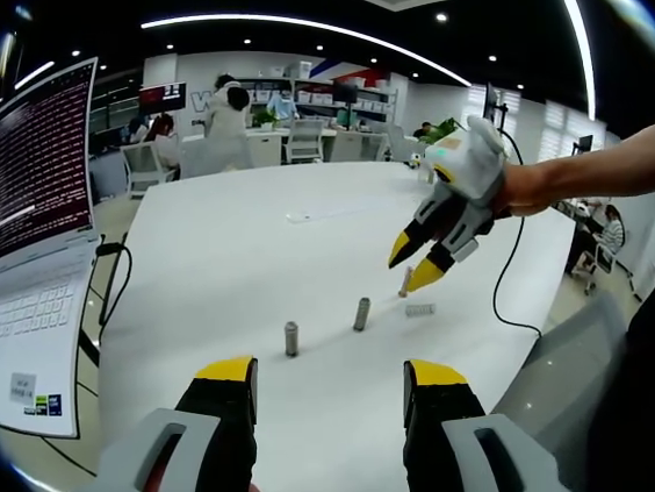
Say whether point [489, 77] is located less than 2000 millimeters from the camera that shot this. No.
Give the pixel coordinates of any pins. [293, 337]
